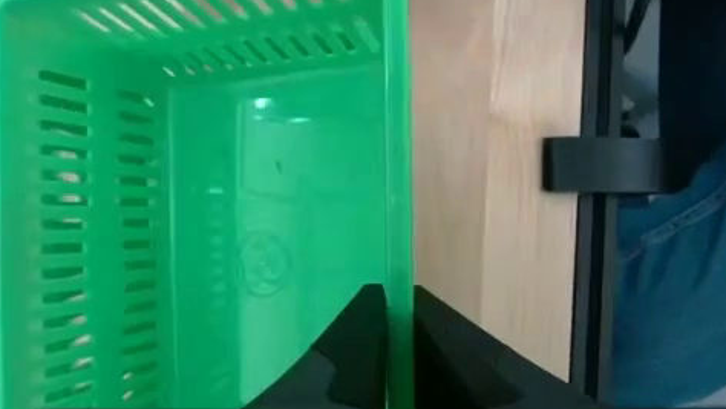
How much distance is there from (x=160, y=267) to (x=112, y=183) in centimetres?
3.6

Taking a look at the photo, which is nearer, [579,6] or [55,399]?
[55,399]

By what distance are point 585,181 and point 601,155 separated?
0.046 feet

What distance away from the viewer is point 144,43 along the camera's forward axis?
158 mm

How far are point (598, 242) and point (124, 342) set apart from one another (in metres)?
0.207

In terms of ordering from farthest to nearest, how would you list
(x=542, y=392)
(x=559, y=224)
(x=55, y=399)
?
(x=559, y=224), (x=55, y=399), (x=542, y=392)

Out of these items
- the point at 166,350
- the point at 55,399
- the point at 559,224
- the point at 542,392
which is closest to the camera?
the point at 542,392

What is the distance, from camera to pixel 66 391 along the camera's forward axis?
0.147 m

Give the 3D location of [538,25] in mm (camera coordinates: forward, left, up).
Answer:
(235, -81, 83)

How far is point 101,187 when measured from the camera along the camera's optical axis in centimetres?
16.0

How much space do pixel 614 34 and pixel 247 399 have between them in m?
0.229

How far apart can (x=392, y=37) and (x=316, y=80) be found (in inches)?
3.19

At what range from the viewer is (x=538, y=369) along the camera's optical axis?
2.63 inches

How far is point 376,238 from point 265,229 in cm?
4.1

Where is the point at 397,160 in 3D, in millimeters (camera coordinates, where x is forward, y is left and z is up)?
(93, -6, 8)

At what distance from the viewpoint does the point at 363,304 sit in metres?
0.091

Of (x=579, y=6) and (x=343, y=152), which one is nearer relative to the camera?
(x=343, y=152)

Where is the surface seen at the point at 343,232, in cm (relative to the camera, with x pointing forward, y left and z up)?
(16.7, 0.7, -0.9)

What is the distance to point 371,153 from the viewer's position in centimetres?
16.6

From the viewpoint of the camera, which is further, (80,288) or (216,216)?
(216,216)

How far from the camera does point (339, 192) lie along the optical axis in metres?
0.168

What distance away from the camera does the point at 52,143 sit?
0.146 m

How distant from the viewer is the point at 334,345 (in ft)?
0.239
